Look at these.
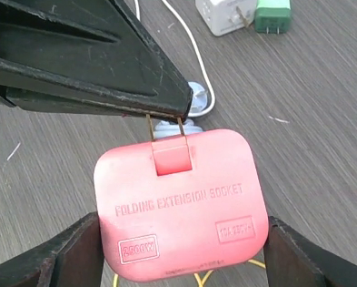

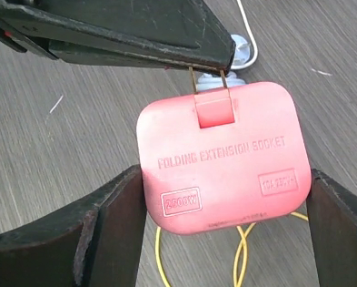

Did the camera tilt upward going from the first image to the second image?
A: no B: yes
A
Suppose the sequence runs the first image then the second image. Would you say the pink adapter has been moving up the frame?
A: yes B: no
A
